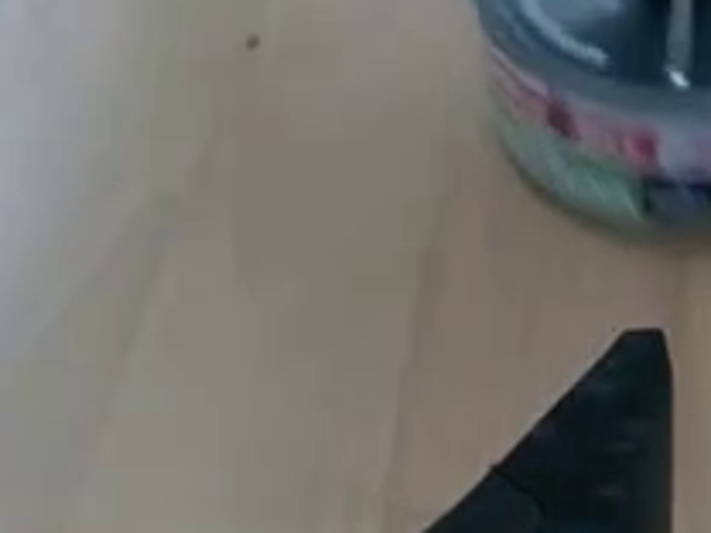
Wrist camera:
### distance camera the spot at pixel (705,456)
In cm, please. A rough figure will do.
16

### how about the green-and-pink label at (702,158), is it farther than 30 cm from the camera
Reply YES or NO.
NO

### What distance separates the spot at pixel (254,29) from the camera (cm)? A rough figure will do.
26

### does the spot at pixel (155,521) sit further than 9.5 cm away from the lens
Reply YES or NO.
YES

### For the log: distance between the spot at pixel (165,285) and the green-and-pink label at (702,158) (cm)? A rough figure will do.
10

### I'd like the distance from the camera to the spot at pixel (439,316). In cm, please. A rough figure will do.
19

